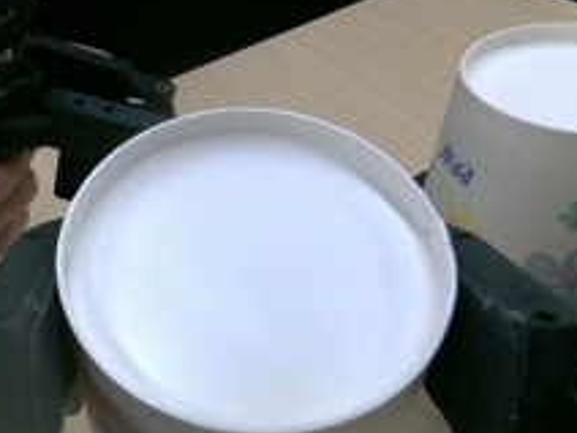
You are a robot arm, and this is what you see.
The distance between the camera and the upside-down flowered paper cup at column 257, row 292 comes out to 3.1 inches.
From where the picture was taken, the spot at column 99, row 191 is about 3.3 inches away.
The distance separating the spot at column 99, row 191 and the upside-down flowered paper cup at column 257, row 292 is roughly 1.1 inches.
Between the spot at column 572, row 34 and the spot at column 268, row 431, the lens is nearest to the spot at column 268, row 431.
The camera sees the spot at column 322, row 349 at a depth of 3.0 inches.
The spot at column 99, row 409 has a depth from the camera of 3.0 inches.
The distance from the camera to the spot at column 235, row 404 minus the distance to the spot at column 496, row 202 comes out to -3.4 inches.
